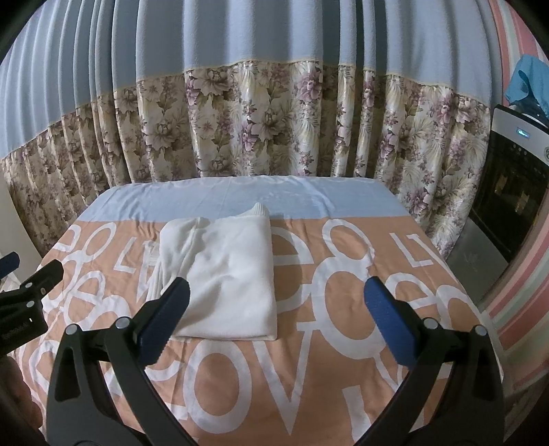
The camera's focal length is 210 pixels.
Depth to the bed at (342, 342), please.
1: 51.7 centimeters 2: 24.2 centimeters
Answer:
2
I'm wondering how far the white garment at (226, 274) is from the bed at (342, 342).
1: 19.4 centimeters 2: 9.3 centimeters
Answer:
1
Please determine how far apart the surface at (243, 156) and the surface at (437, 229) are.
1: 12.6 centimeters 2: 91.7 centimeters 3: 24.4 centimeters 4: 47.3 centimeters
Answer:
2
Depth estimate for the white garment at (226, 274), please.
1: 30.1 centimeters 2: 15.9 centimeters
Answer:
1
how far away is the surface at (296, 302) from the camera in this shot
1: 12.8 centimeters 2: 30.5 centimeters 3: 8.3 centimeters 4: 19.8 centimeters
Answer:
2
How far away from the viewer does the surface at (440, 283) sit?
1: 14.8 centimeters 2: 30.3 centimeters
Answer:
2
